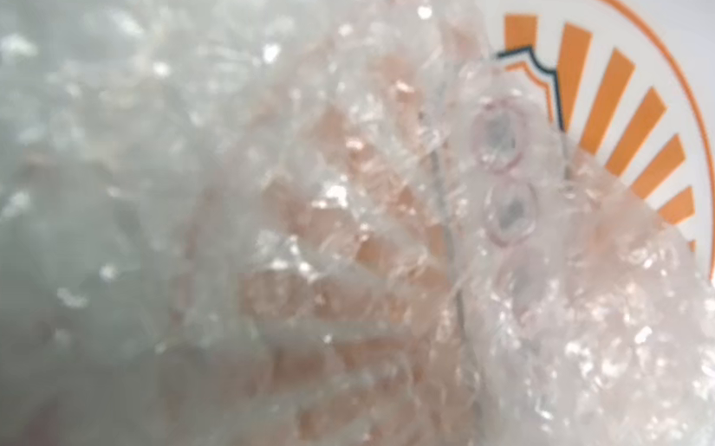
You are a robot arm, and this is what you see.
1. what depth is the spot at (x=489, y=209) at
9.5 centimetres
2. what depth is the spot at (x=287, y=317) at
8.7 centimetres
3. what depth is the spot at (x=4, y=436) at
7.8 centimetres
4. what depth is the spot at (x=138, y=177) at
7.6 centimetres
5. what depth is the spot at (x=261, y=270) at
8.4 centimetres
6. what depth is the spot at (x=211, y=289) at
8.3 centimetres
